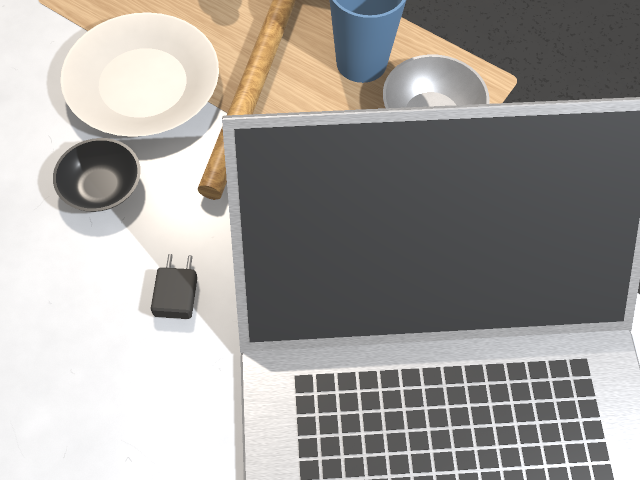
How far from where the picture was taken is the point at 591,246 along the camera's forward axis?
76.7 centimetres

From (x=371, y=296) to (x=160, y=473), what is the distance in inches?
9.27

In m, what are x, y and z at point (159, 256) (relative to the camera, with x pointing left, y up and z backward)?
(0.154, -0.016, -0.851)

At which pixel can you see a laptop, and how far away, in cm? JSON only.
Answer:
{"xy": [438, 291], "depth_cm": 77.7}

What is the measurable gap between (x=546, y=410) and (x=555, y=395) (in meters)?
0.017

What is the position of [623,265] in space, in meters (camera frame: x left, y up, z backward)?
(-0.267, -0.022, -0.778)

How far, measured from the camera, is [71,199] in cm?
86.6

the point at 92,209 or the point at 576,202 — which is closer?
the point at 576,202

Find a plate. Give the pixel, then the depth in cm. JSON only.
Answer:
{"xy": [139, 74], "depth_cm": 95.0}

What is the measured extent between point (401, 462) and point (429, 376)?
8.1 cm

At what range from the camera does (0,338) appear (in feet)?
2.652

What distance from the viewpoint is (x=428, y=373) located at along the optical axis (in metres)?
0.785

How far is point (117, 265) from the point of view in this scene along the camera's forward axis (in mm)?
846

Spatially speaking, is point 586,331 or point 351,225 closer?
point 351,225

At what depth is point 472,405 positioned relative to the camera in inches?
30.44

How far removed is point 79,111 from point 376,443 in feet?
1.478

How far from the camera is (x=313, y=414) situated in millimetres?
767

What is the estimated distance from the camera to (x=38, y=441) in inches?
30.06

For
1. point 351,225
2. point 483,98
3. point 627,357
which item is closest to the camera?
point 351,225
